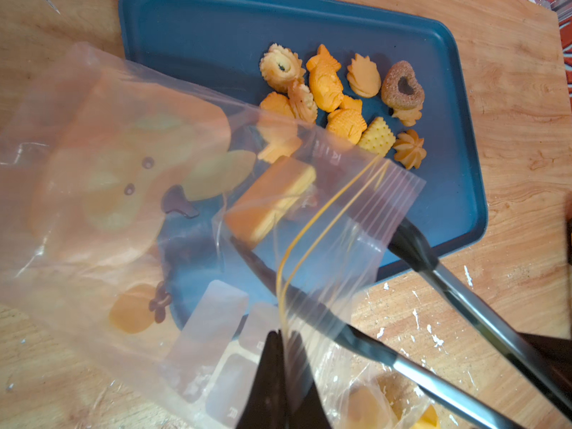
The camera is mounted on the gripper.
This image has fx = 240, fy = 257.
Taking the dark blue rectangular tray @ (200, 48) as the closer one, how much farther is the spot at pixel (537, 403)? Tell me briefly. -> 6.2in farther.
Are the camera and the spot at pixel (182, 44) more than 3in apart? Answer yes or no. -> Yes
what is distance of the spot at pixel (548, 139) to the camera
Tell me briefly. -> About 16.4in from the camera.
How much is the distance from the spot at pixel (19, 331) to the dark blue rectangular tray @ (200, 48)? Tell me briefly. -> Approximately 8.6in.
